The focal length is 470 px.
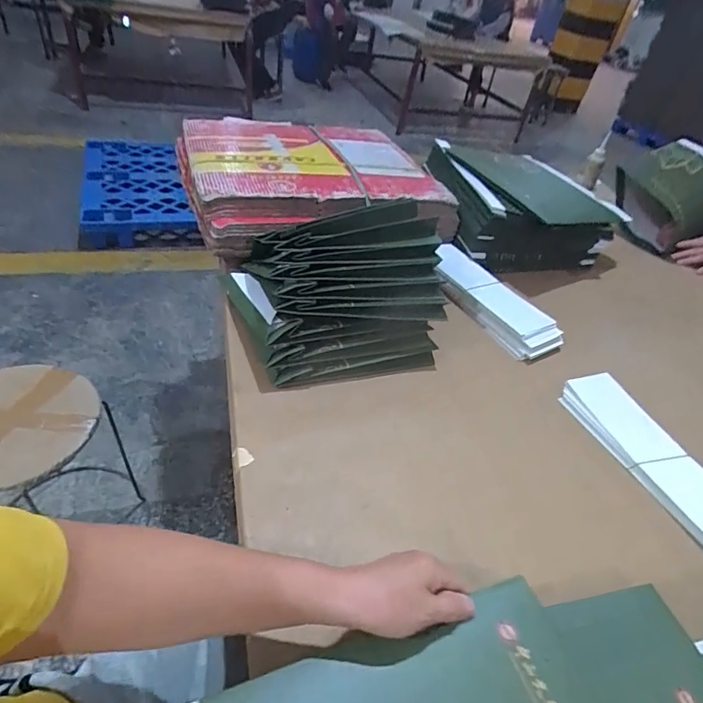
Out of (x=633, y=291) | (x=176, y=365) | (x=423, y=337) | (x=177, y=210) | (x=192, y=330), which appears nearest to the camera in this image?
(x=423, y=337)

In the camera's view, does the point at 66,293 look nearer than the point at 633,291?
No

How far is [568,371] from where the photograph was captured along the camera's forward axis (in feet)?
2.577

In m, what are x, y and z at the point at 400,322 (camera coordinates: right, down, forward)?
(0.073, -0.043, 0.694)

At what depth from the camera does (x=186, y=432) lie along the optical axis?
4.513ft

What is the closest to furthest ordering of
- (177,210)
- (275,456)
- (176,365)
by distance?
(275,456) < (176,365) < (177,210)

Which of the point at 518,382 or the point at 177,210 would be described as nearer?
the point at 518,382

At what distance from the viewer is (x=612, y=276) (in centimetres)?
102.4

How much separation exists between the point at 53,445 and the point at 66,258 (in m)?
1.176

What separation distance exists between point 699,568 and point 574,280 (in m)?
0.612

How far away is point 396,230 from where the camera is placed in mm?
712

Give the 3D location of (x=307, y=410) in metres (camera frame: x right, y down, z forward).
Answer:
(-0.058, 0.079, 0.621)

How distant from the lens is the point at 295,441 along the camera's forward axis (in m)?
0.583

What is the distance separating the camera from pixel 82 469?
1.216 m

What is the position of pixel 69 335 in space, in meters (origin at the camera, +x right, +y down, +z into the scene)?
(-0.918, -0.052, 1.512)

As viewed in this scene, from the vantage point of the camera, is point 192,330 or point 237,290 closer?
point 237,290

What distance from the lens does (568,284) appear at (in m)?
0.986

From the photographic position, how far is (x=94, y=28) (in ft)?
6.635

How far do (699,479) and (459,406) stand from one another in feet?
1.058

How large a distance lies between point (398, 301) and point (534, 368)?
278 mm

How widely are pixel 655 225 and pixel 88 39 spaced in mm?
2536

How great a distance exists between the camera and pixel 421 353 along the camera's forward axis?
719 mm

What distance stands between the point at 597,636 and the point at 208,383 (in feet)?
4.002
